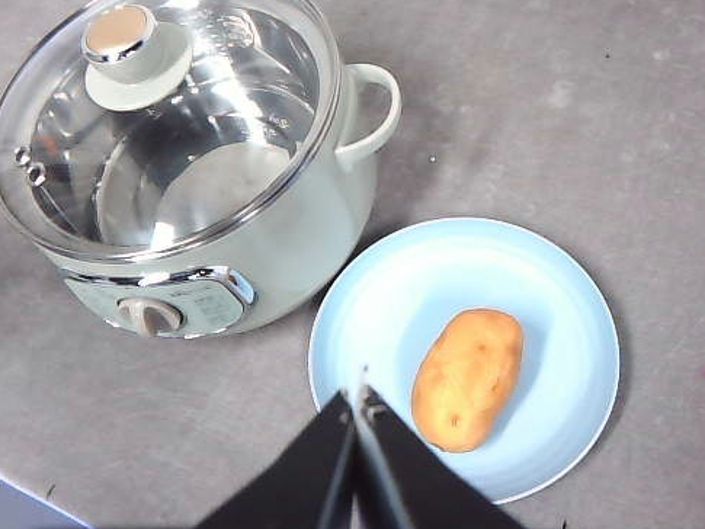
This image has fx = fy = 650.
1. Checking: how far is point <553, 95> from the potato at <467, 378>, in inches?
approx 11 inches
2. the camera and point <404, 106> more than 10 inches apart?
yes
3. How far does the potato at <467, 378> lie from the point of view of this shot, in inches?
The depth is 15 inches.
